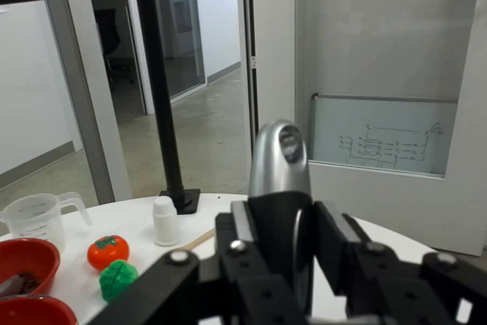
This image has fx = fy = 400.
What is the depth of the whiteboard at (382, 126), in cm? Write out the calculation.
True size ≈ 32.4 cm
Edge pixels: (380, 168), (384, 97)
Size in the image = √((384 - 380)² + (168 - 97)²) = 71 px
Distance from the camera = focal length × true size / size in the image = 400 × 32.4 / 71 = 182.5 cm
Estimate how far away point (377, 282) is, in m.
0.108
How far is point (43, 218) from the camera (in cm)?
60.0
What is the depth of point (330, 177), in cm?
185.9
